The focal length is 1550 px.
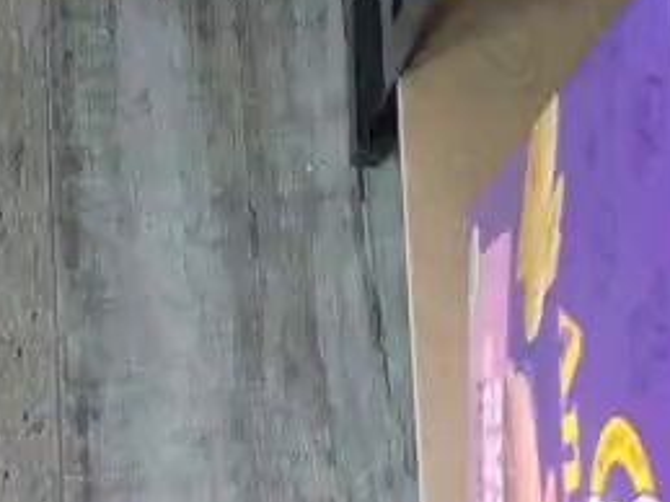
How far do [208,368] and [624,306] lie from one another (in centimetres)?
25.1

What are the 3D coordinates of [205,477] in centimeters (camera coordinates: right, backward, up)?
(-3.5, -42.6, -6.2)

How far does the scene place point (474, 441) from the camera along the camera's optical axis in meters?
0.331

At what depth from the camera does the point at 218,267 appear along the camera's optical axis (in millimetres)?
436

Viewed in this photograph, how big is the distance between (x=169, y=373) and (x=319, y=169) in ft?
0.235

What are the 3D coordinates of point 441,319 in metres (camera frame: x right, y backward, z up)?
(0.025, -0.363, -0.016)

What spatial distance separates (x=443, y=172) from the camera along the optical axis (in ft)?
1.211

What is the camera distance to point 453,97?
0.372 m

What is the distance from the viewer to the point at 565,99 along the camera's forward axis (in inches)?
9.10

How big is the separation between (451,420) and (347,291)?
8.8cm

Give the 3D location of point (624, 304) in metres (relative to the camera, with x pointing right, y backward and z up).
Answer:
(0.036, -0.191, -0.007)

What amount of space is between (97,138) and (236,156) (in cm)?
4.0

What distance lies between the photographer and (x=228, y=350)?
17.02 inches

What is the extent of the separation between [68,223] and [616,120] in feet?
0.853

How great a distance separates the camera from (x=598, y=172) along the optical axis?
8.18 inches

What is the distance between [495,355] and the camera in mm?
296

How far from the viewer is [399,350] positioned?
17.24 inches
